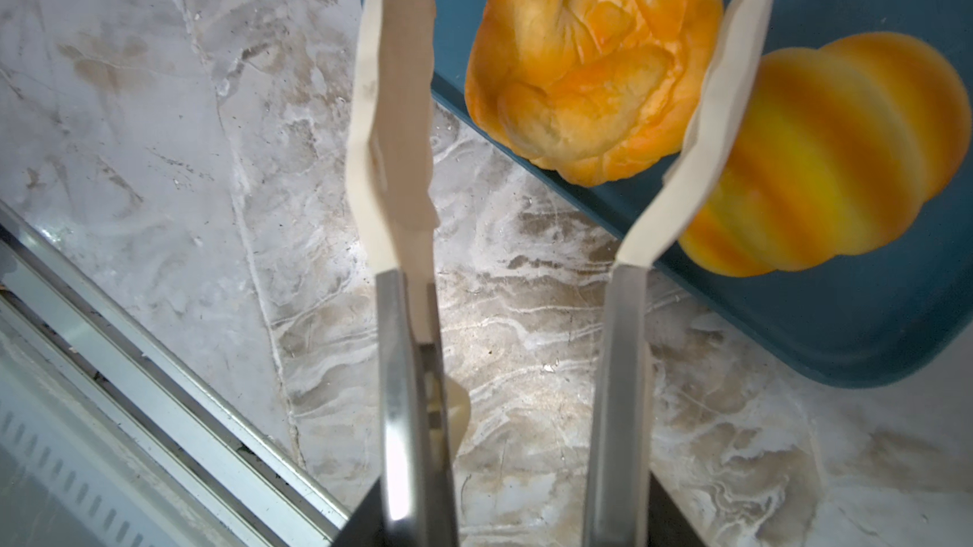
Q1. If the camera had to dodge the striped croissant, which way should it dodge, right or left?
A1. Left

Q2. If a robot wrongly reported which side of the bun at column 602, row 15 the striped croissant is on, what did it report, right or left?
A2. Left

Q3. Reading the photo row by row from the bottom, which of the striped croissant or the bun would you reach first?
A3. The striped croissant

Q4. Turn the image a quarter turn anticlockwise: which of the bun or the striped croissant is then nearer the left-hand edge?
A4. The bun

